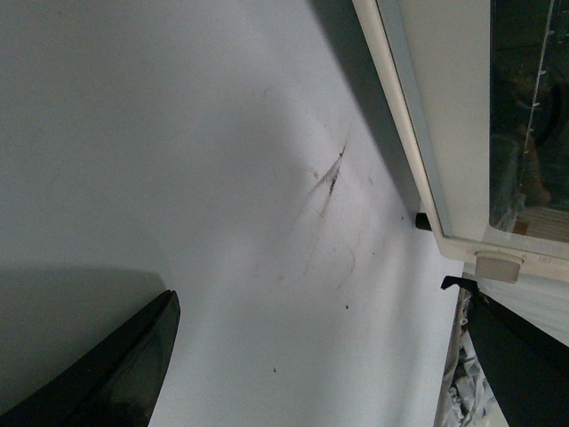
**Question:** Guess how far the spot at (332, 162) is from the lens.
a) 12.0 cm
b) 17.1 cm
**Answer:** b

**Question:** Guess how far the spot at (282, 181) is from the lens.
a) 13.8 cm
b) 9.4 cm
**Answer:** a

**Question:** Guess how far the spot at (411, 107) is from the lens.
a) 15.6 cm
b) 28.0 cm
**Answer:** a

